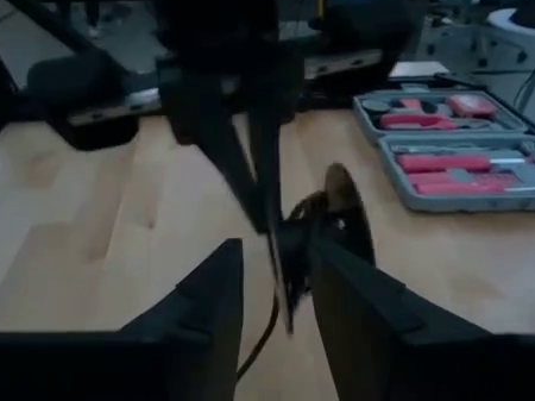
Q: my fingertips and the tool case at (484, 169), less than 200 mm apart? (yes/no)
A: No
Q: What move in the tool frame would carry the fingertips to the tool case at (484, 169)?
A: Right by 264 mm, down by 76 mm and forward by 318 mm
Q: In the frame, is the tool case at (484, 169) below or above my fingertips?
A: Above
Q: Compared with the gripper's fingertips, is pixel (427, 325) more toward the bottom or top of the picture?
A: Bottom
